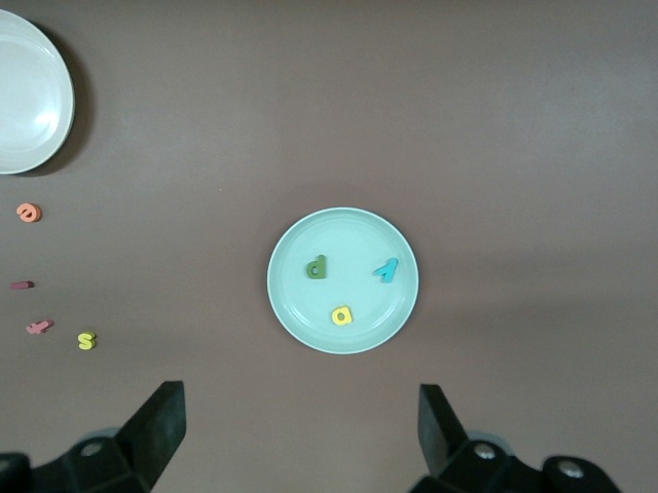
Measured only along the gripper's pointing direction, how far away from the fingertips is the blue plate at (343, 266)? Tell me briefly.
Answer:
379 mm or so.
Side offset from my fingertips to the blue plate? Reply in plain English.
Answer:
31 mm to the right to line up with the blue plate.
